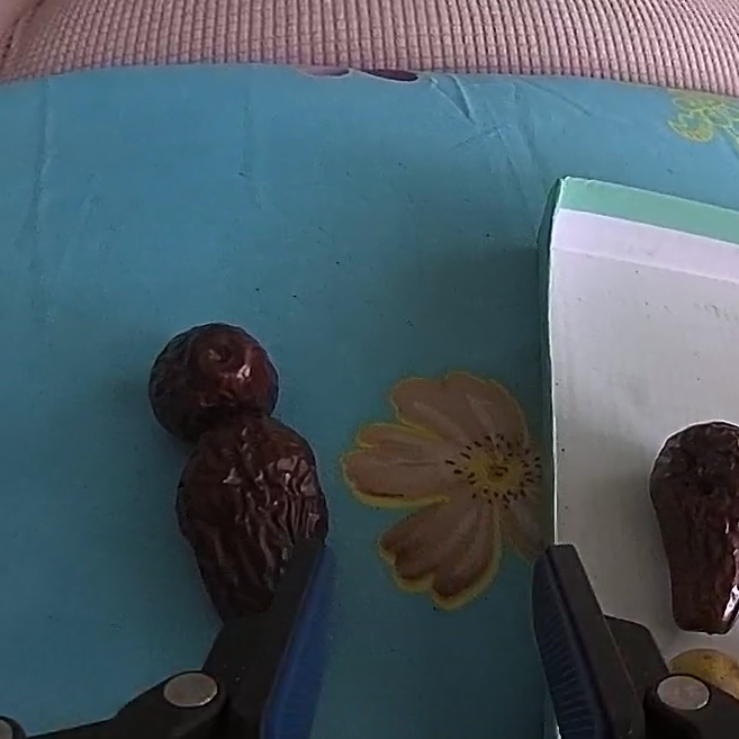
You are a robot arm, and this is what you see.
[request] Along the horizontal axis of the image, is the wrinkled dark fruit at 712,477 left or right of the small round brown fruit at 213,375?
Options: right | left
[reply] right
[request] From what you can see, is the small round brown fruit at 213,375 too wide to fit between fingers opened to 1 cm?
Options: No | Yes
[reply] Yes
